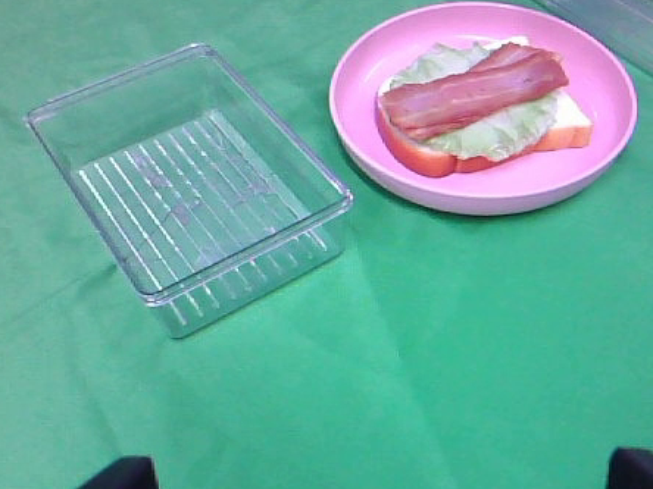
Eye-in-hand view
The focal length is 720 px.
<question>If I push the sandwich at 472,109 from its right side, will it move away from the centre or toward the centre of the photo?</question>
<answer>toward the centre</answer>
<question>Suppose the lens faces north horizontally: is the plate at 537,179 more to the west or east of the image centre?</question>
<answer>east</answer>
